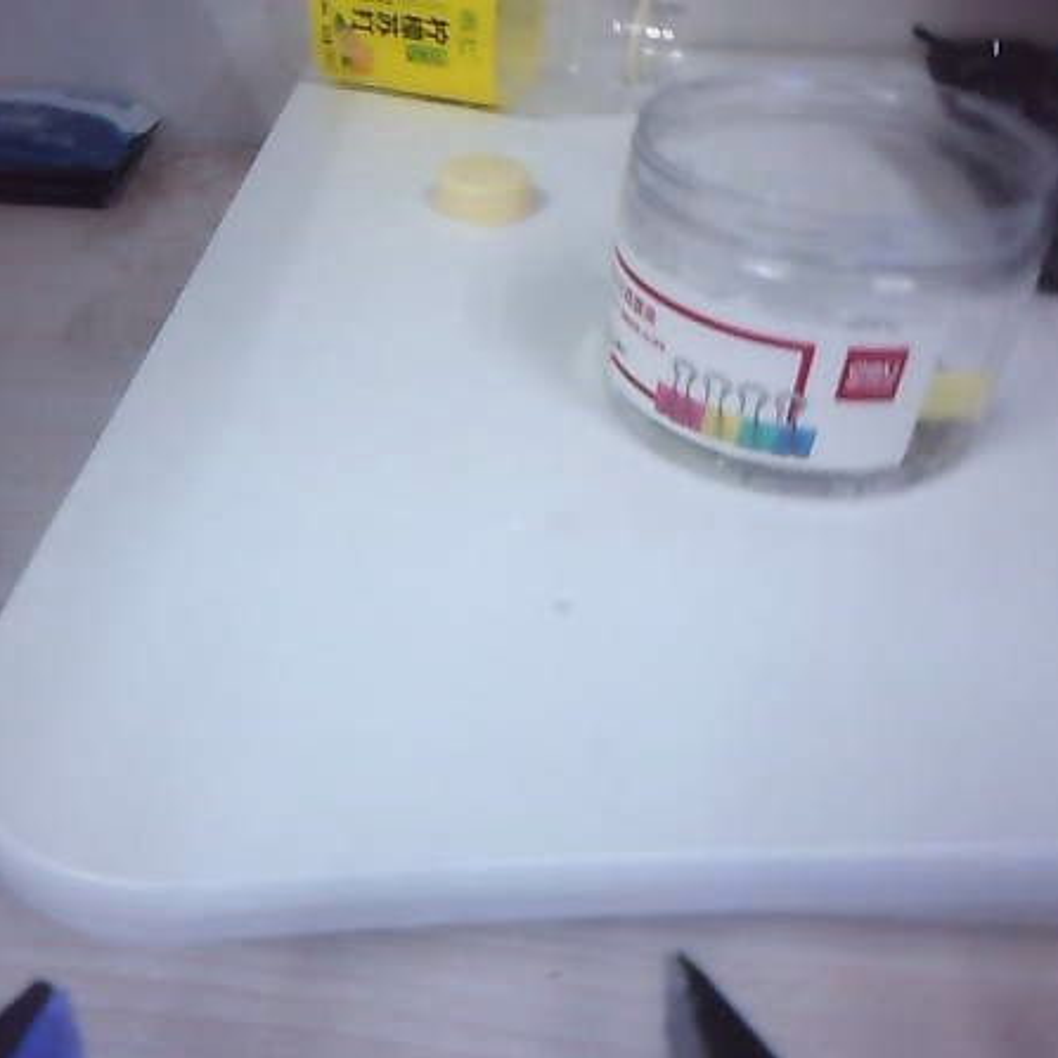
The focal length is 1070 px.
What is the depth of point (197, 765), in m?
0.198
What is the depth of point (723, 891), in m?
0.187
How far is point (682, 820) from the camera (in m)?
0.191
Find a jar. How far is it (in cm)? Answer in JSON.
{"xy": [836, 235], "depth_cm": 22.5}
